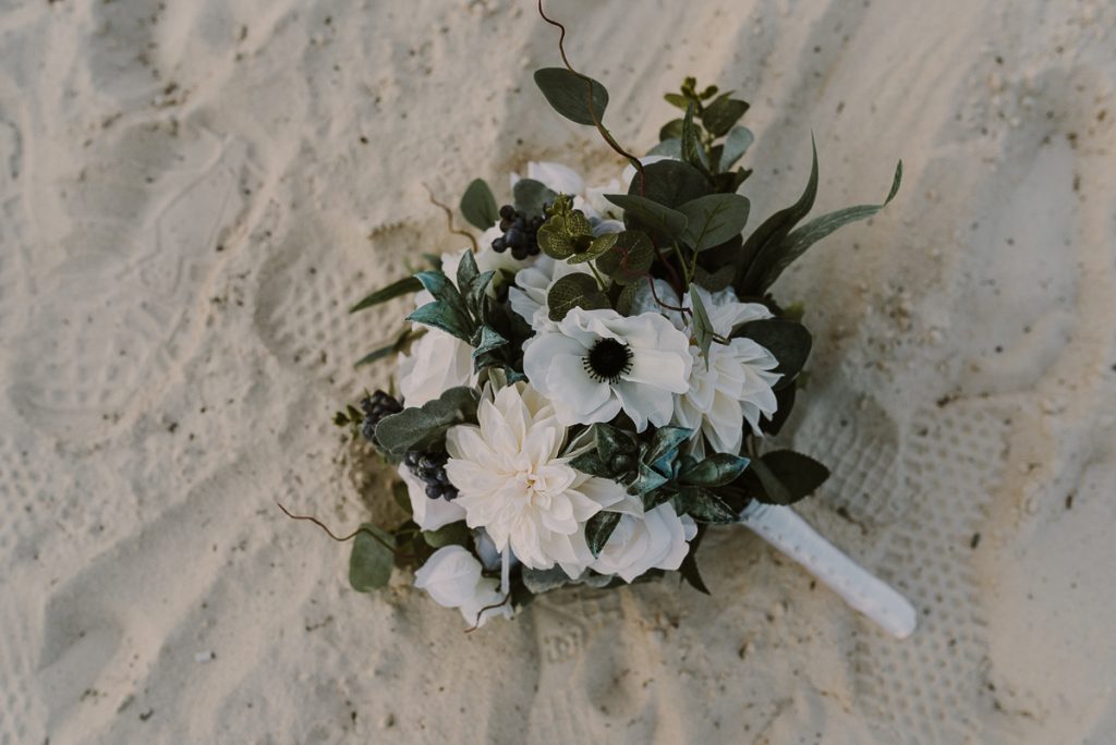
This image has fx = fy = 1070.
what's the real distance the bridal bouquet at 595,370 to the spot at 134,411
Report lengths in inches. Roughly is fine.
Roughly 18 inches.
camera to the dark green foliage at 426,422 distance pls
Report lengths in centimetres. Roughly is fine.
Depth: 59 centimetres.
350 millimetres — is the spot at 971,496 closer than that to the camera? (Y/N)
N.
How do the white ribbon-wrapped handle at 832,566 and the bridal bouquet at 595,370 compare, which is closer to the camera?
The bridal bouquet is closest.
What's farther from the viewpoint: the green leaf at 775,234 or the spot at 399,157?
The spot at 399,157 is further away.
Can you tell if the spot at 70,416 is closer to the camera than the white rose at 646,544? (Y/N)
N.
